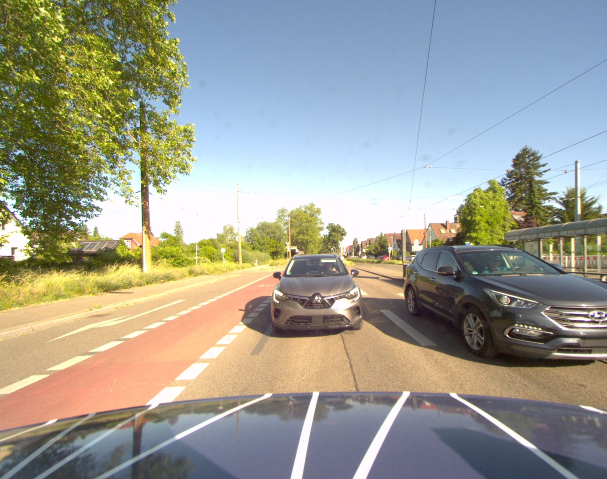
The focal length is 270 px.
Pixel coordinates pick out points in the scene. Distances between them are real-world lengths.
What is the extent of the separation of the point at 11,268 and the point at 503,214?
164 feet

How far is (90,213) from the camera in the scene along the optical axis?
45.2 ft

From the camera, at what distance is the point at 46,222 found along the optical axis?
13.7 metres

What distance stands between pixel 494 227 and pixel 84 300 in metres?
46.7

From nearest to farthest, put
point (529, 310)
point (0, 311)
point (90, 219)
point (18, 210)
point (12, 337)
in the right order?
point (529, 310)
point (12, 337)
point (0, 311)
point (90, 219)
point (18, 210)

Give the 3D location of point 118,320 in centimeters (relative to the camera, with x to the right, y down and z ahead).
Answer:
(-525, 233, 773)

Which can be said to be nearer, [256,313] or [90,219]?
[256,313]

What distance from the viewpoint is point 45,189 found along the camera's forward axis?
13.9 metres

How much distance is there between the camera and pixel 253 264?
121ft

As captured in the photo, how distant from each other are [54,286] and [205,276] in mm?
10658

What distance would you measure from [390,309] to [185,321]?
5789 millimetres

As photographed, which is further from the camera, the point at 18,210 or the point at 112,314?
the point at 18,210

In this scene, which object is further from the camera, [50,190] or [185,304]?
[50,190]

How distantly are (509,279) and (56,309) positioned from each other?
1273 cm

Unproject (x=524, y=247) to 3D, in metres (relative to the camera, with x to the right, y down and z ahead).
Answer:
(15.25, 0.56, 17.71)

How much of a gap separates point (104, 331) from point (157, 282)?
30.5ft

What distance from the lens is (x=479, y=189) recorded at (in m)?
42.6

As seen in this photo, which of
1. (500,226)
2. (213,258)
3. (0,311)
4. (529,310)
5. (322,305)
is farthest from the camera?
(500,226)

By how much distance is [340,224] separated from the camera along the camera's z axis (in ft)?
212

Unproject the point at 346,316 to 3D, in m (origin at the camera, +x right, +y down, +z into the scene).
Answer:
(0.76, 1.35, 4.51)

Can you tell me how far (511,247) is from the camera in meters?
39.0

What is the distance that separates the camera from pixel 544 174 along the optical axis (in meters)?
66.3

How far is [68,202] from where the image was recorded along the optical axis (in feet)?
41.9
